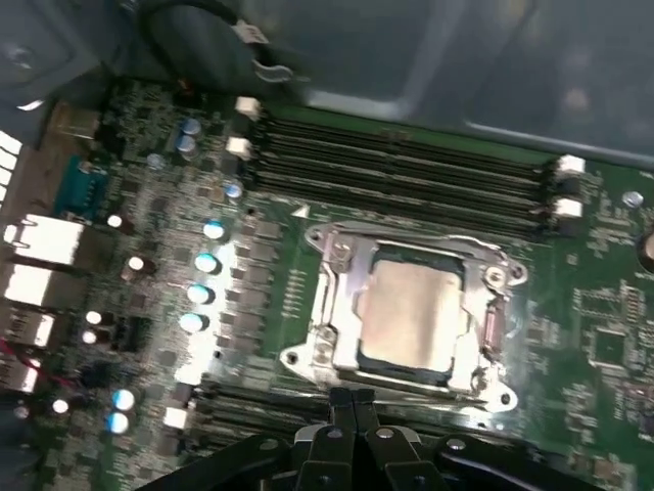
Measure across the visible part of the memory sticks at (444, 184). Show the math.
True size ~ 13.7 cm
Endpoints: (253, 154), (552, 202)
Size in the image = sqrt((552 - 253)**2 + (202 - 154)**2) = 303 px
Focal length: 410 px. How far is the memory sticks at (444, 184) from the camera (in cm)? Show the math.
Depth = focal length * true size / size in the image = 410 * 13.7 / 303 = 18.5 cm
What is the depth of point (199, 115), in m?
0.20
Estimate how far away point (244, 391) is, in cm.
17.1
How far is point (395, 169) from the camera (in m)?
0.19
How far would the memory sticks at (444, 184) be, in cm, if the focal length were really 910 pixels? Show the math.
Depth = focal length * true size / size in the image = 910 * 13.7 / 303 = 41.1 cm
